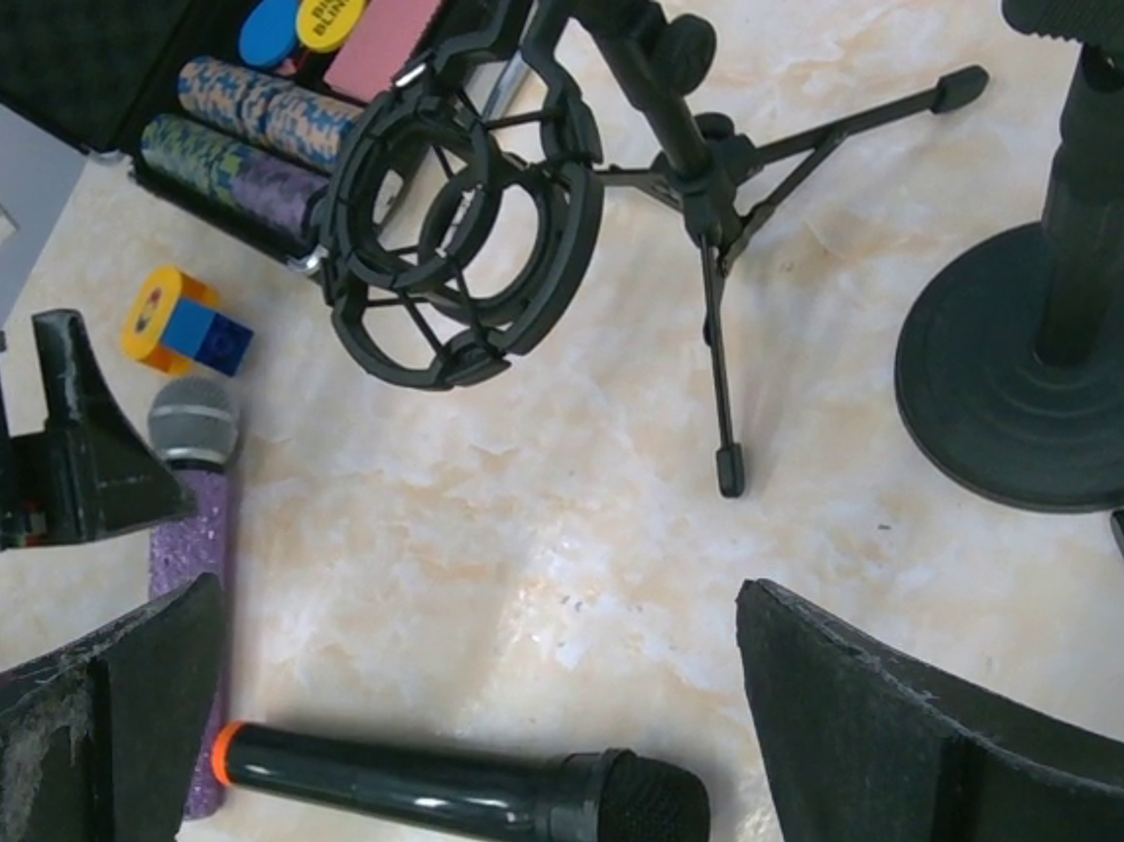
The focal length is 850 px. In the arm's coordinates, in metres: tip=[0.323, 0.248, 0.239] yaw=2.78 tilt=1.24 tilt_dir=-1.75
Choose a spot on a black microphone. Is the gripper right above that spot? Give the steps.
Black microphone: pixel (609, 811)
Going straight down, the gripper lands at: (751, 690)
Error right in the image ~ -0.045 m
Error up in the image ~ -0.044 m
Image right, in the arm's axes = (cos(yaw), sin(yaw)) = (cos(2.78), sin(2.78)) = (-0.935, 0.354)
Image up, in the arm's axes = (-sin(yaw), cos(yaw)) = (-0.354, -0.935)
Move = error right * image right + error up * image up = -0.045 * (-0.935, 0.354) + (-0.044) * (-0.354, -0.935) = (0.058, 0.025) m
New position = tip + move = (0.323, 0.248) + (0.058, 0.025) = (0.381, 0.273) m
Distance to move = sqrt(0.058**2 + 0.025**2) = 0.063 m
Lined up (within 0.02 m)? 0.063 >= 0.02, so no
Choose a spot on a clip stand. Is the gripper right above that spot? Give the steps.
Clip stand: pixel (1077, 353)
Going straight down, the gripper lands at: (751, 690)
Error right in the image ~ 0.127 m
Error up in the image ~ 0.103 m
Image right, in the arm's axes = (cos(yaw), sin(yaw)) = (cos(2.78), sin(2.78)) = (-0.935, 0.354)
Image up, in the arm's axes = (-sin(yaw), cos(yaw)) = (-0.354, -0.935)
Move = error right * image right + error up * image up = 0.127 * (-0.935, 0.354) + 0.103 * (-0.354, -0.935) = (-0.155, -0.051) m
New position = tip + move = (0.323, 0.248) + (-0.155, -0.051) = (0.168, 0.197) m
Distance to move = sqrt((-0.155)**2 + (-0.051)**2) = 0.163 m
Lined up (within 0.02 m)? 0.163 >= 0.02, so no
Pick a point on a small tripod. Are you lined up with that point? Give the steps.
Small tripod: pixel (656, 48)
Going straight down, the gripper lands at: (751, 690)
Error right in the image ~ 0.023 m, ignoring height (the point only appears left of the landing spot because of the viewpoint)
Error up in the image ~ 0.169 m
Image right, in the arm's axes = (cos(yaw), sin(yaw)) = (cos(2.78), sin(2.78)) = (-0.935, 0.354)
Image up, in the arm's axes = (-sin(yaw), cos(yaw)) = (-0.354, -0.935)
Move = error right * image right + error up * image up = 0.023 * (-0.935, 0.354) + 0.169 * (-0.354, -0.935) = (-0.081, -0.150) m
New position = tip + move = (0.323, 0.248) + (-0.081, -0.150) = (0.242, 0.098) m
Distance to move = sqrt((-0.081)**2 + (-0.150)**2) = 0.170 m
Lined up (within 0.02 m)? 0.170 >= 0.02, so no
